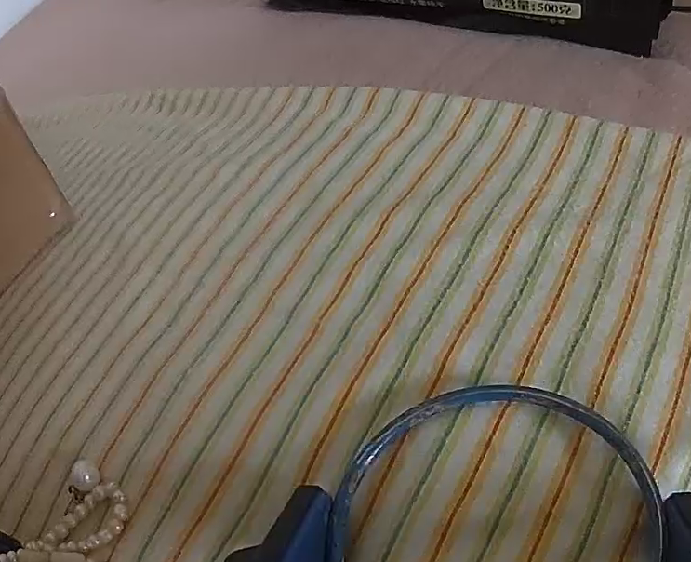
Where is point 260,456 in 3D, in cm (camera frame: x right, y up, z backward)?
(-2.2, -4.2, -13.5)

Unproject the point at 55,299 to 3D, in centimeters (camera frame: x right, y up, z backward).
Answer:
(-10.9, -0.4, -19.4)

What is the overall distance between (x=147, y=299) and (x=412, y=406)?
97mm

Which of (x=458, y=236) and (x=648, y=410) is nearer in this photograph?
(x=648, y=410)

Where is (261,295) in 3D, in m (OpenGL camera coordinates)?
(-0.025, -0.004, -0.168)

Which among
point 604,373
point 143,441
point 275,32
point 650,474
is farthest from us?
point 275,32

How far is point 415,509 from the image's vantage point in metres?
0.116

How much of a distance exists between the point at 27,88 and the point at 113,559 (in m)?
0.359

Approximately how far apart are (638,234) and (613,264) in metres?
0.015

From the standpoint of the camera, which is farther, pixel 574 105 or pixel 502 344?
pixel 574 105

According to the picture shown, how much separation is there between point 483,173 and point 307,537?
0.126 meters

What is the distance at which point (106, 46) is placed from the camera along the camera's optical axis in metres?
0.362

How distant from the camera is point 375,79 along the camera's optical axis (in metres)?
0.240

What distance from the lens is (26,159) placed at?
19.4 cm

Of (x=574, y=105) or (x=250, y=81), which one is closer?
(x=574, y=105)

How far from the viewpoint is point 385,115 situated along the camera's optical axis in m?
0.211

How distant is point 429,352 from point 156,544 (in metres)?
0.085

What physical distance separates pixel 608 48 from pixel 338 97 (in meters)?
0.125

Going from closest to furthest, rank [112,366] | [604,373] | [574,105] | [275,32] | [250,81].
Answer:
[604,373]
[112,366]
[574,105]
[250,81]
[275,32]

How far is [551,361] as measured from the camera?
13.1cm

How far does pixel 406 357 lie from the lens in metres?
0.142

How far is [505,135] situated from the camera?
191 millimetres

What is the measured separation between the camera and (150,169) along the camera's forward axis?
22.9cm
